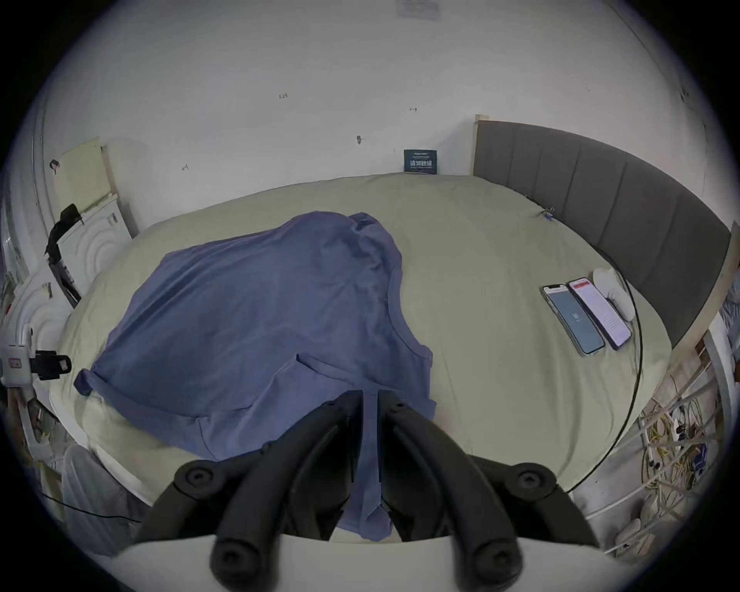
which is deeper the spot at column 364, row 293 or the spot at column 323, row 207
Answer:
The spot at column 323, row 207 is more distant.
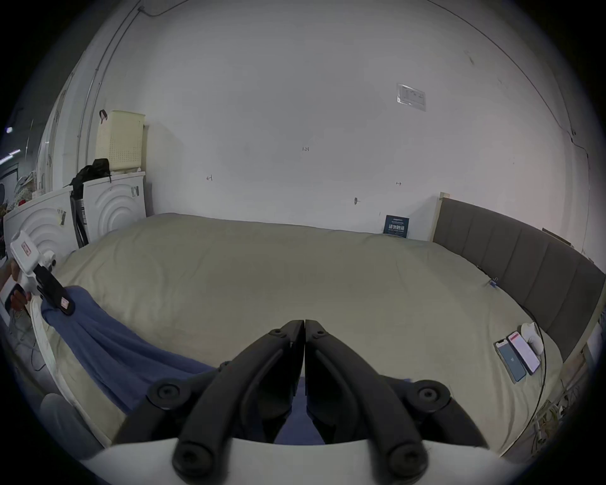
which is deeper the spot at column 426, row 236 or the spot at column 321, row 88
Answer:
The spot at column 426, row 236 is more distant.
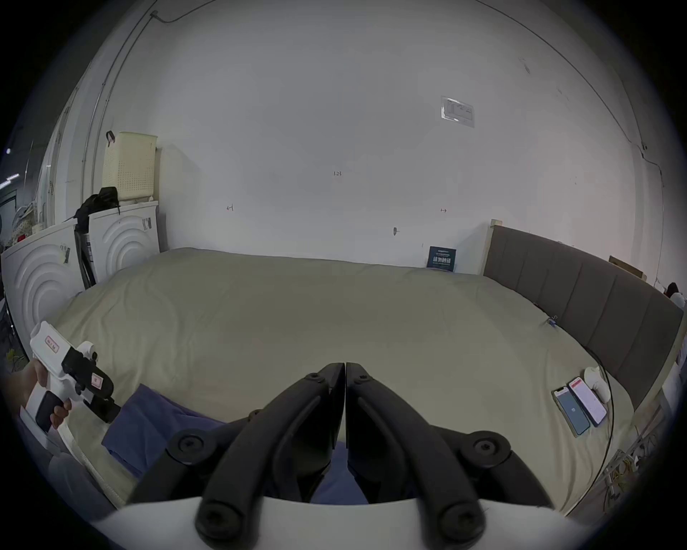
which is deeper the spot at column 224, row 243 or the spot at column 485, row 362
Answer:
The spot at column 224, row 243 is more distant.
